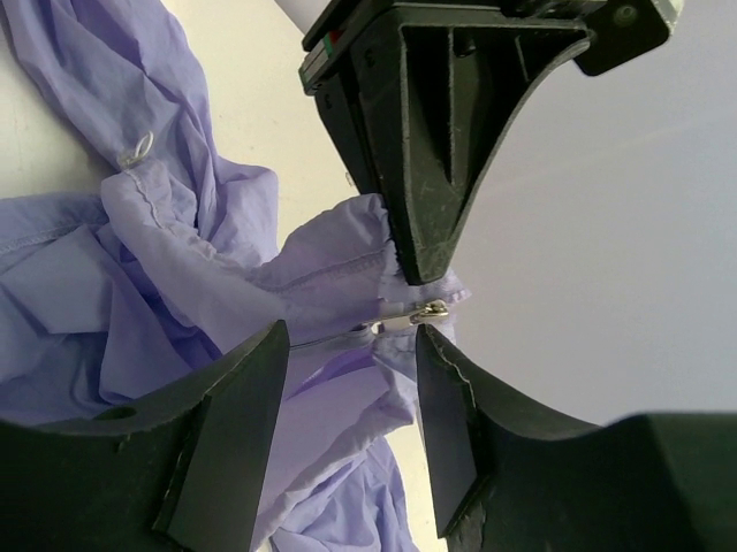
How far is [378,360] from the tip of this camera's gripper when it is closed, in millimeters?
17

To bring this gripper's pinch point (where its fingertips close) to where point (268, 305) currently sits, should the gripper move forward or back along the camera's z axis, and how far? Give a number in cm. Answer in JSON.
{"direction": "forward", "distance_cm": 2.2}

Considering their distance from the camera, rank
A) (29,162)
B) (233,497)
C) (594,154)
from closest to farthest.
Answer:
(233,497) < (29,162) < (594,154)

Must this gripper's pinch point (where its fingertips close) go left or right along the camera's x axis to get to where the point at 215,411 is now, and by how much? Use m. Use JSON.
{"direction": "left", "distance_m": 0.021}

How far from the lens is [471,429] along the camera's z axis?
7.3 centimetres

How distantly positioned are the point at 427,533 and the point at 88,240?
623 mm

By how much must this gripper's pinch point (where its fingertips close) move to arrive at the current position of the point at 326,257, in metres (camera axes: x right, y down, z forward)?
(-0.008, -0.026, 0.008)

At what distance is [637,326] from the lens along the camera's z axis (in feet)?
2.152

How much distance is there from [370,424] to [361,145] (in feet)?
0.332

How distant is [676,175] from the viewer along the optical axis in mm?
644

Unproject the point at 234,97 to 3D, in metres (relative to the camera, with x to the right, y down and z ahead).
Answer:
(-0.153, -0.211, 0.510)

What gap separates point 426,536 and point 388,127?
672 millimetres

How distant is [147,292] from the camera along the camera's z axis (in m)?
0.270

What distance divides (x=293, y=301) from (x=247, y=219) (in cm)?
19.4

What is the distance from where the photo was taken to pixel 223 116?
18.76 inches

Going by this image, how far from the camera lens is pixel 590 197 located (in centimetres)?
69.3

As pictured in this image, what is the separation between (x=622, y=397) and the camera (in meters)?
0.658

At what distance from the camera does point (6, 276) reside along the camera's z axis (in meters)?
0.219

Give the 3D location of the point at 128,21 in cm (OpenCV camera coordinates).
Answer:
(-15.7, -17.1, 29.2)

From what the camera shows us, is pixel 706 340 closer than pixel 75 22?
No

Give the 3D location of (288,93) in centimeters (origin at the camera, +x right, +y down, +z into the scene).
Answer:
(-11.8, -27.8, 65.9)

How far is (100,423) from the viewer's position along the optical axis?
6.3 centimetres

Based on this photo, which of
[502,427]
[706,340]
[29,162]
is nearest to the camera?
[502,427]

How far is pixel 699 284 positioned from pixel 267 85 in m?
0.656

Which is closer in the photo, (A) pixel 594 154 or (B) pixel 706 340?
(B) pixel 706 340

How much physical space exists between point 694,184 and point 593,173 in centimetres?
13.4

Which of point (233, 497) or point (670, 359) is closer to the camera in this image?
point (233, 497)
